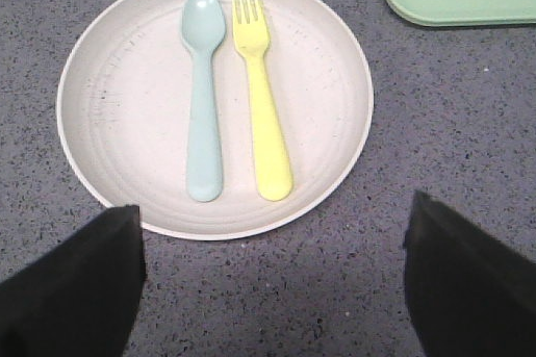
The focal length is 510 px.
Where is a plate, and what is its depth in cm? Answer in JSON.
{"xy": [125, 82], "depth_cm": 35.3}
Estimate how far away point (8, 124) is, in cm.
33.7
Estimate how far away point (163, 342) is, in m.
0.277
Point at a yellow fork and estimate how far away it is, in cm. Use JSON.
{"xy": [250, 28], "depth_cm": 37.2}
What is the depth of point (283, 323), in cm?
28.3
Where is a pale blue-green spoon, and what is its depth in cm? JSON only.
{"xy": [204, 26], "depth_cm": 36.8}
